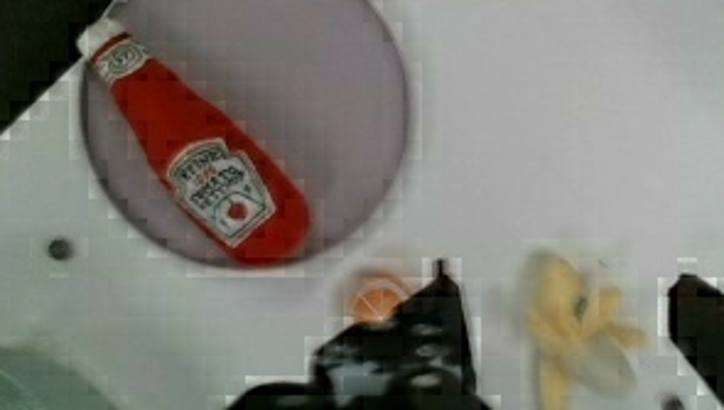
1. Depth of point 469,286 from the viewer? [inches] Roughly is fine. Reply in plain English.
The camera sees point 469,286 at a depth of 24 inches.
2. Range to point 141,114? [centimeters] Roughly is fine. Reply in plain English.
Point 141,114 is at a depth of 54 centimeters.
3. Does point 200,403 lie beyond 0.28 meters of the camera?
yes
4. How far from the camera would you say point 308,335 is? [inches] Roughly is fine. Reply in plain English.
Measured from the camera, point 308,335 is 23 inches away.
